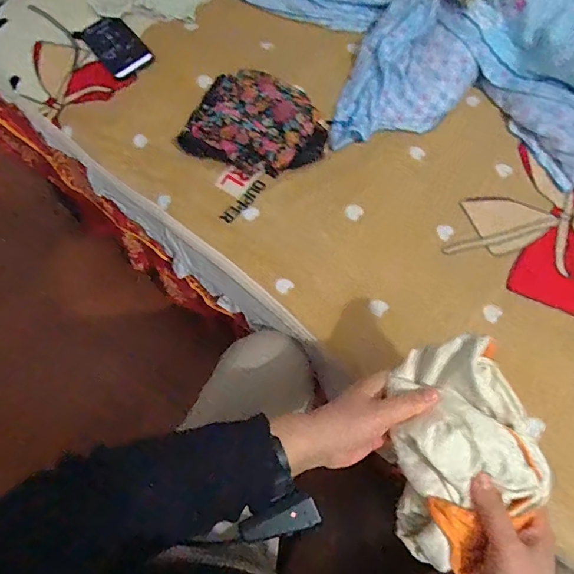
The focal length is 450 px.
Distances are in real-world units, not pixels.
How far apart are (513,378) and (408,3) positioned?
0.565 meters

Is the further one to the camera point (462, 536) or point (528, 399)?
point (528, 399)

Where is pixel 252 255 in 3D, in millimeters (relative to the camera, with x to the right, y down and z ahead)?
(-46, -42, 602)

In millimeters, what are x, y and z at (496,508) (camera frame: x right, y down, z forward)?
(173, 183, 374)

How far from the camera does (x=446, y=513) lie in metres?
0.388

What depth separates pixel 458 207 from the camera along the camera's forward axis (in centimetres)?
61.0

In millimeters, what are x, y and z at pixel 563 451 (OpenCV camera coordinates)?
(298, 177, 489)

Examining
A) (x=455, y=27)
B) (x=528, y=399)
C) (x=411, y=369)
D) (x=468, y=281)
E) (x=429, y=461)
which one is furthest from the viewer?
(x=455, y=27)

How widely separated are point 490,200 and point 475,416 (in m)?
0.349

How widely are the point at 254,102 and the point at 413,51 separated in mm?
254

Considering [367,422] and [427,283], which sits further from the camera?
[427,283]

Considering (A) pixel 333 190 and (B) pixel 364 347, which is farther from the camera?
(A) pixel 333 190

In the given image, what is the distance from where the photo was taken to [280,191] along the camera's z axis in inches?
24.22

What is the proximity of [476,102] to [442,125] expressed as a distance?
0.232 ft

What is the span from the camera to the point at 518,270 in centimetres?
57.5

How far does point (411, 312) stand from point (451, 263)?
8.7 cm

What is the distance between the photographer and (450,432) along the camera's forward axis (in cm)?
37.9

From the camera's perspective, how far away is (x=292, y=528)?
37.2cm

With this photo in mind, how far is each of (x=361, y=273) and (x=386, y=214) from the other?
0.089m

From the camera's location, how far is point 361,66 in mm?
685

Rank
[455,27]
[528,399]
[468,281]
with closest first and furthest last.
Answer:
1. [528,399]
2. [468,281]
3. [455,27]

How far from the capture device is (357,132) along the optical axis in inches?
25.47

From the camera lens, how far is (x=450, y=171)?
632mm
